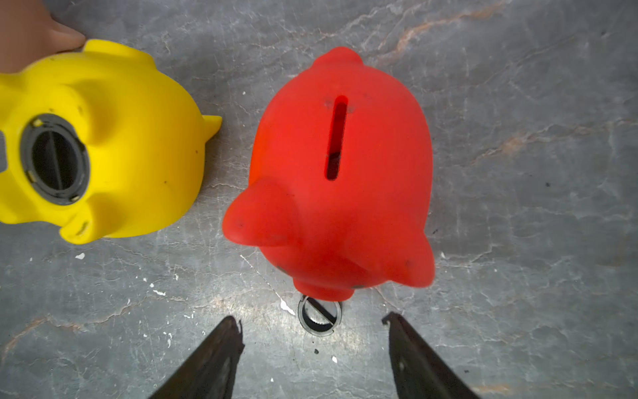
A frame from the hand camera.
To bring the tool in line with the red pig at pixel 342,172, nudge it right.
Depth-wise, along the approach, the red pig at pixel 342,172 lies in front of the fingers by 19 millimetres.
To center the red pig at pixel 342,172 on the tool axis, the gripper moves 11 millimetres right and 57 millimetres up.
